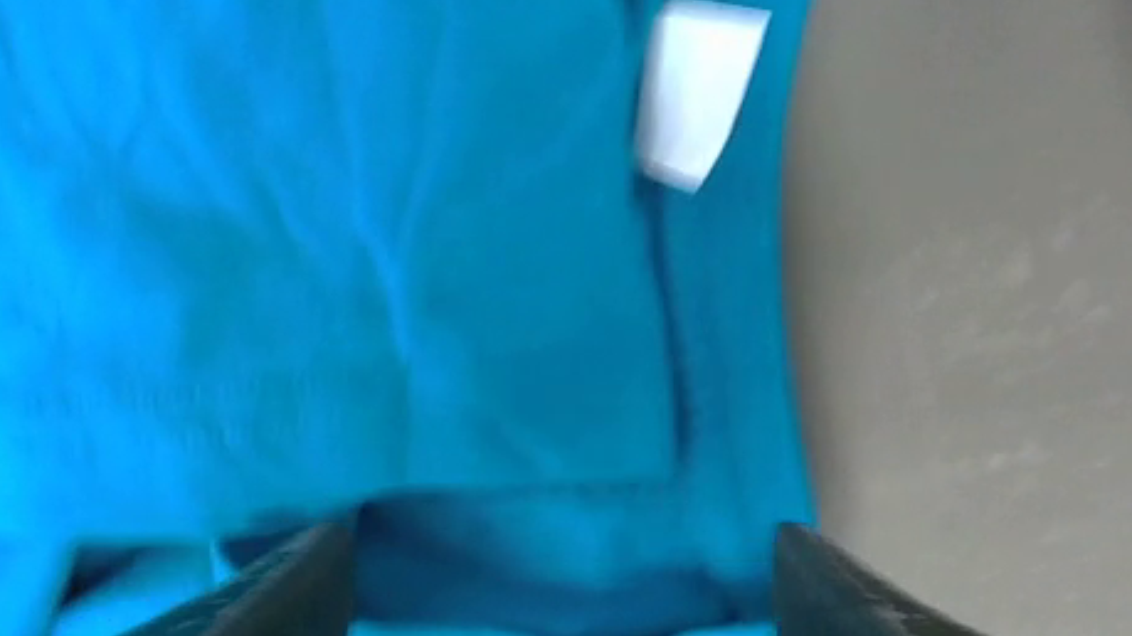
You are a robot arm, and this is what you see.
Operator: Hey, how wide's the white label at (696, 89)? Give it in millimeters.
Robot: roughly 17 mm
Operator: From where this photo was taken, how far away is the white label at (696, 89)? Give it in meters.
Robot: roughly 0.158 m
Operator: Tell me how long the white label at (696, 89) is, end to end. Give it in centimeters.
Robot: roughly 2.9 cm
